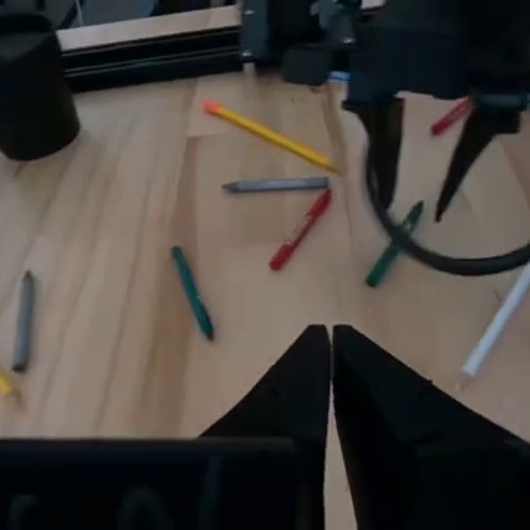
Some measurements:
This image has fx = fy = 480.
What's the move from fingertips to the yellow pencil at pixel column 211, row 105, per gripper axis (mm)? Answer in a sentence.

In the end effector's own frame, reaching the yellow pencil at pixel column 211, row 105 takes a move of 97 mm to the left, 47 mm up and 416 mm forward.

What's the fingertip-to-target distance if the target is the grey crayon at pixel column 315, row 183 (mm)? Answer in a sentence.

The distance from the fingertips to the grey crayon at pixel column 315, row 183 is 292 mm.

